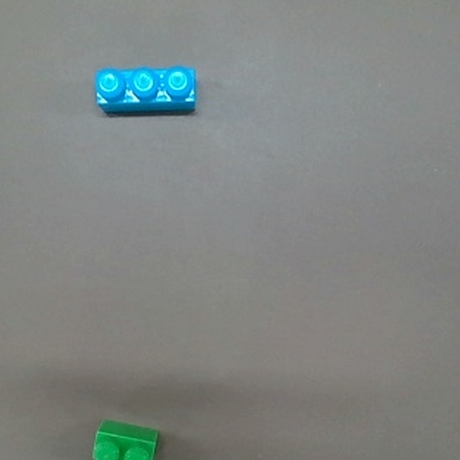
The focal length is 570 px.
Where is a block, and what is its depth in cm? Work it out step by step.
Pixel: (141, 88)
Opposite edges: (96, 91), (194, 88)
Size in pixels = sqrt((194 - 96)**2 + (91 - 88)**2) = 98 px
Actual size ~ 9.2 cm
Distance from the camera = focal length * actual size / size in pixels = 570 * 9.2 / 98 = 53.5 cm
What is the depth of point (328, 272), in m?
0.603
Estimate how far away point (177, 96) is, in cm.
53.5
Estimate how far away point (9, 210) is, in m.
0.595
